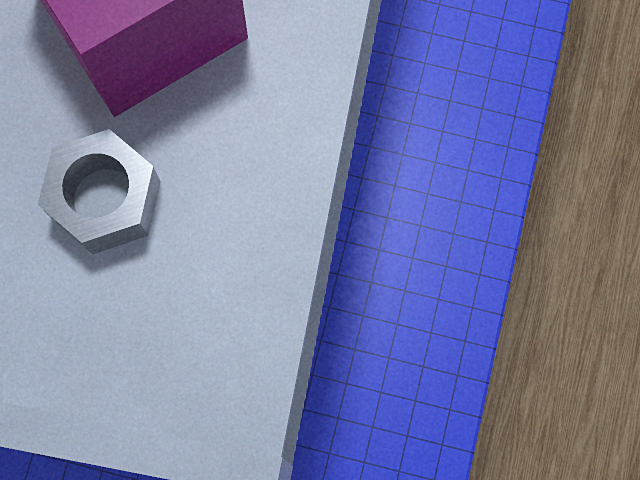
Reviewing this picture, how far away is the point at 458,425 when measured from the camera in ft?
1.964

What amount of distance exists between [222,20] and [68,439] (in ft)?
0.544

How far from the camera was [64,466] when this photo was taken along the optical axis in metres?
0.592

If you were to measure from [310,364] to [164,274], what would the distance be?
204mm

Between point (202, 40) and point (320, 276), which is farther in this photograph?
point (320, 276)

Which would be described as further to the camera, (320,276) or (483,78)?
(483,78)

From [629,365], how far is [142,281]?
3.495 feet

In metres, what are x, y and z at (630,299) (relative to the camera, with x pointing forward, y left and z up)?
(1.369, -0.403, -0.077)

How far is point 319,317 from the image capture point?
1.957 feet

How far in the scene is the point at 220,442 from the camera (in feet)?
1.274

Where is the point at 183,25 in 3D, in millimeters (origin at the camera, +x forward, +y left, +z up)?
(381, 49, 77)

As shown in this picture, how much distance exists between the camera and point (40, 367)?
0.394 metres

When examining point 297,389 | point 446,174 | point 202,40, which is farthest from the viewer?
point 446,174

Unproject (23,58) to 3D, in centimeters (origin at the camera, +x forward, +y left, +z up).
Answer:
(42.2, 11.9, 7.3)

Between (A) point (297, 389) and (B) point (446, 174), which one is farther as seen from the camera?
(B) point (446, 174)

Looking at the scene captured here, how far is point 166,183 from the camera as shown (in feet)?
1.347

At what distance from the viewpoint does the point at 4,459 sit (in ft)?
1.945

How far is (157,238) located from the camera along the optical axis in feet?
1.331

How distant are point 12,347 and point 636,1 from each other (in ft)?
4.134

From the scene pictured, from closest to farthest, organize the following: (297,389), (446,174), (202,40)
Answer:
(202,40) → (297,389) → (446,174)

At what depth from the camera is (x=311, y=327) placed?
59.5cm

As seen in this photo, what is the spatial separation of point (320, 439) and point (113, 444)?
22.6 centimetres

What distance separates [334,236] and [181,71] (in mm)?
212
